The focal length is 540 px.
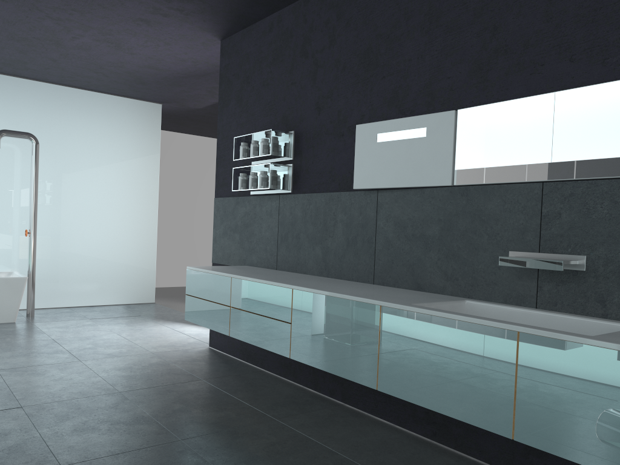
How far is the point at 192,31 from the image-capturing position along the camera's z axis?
20.7 ft

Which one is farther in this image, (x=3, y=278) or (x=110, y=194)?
(x=110, y=194)

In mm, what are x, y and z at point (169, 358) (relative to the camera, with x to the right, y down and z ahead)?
(-1589, 1286, 6059)

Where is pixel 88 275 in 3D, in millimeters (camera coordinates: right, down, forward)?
(-3901, 546, 9463)

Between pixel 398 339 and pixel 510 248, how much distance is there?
96 centimetres

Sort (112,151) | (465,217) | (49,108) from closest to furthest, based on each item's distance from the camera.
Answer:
(465,217)
(49,108)
(112,151)

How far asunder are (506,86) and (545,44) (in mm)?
327

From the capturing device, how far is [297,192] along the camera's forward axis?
5.29 metres

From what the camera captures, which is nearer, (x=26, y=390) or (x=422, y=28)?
(x=422, y=28)

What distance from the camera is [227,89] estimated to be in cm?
644

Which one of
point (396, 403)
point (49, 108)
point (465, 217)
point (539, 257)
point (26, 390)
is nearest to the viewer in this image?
point (539, 257)

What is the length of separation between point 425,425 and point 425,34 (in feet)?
9.62

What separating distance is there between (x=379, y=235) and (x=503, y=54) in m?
1.60

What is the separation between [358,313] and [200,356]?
128 inches

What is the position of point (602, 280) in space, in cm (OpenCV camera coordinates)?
(163, 20, 299)

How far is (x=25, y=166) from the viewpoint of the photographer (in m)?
8.78

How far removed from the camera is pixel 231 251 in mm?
6261

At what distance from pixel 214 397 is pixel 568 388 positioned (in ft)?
10.3

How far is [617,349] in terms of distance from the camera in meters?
2.25

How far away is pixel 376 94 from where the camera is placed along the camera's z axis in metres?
4.45

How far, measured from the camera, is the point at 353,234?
4609 mm

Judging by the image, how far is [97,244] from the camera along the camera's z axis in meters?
9.53

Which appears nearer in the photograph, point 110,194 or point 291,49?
point 291,49
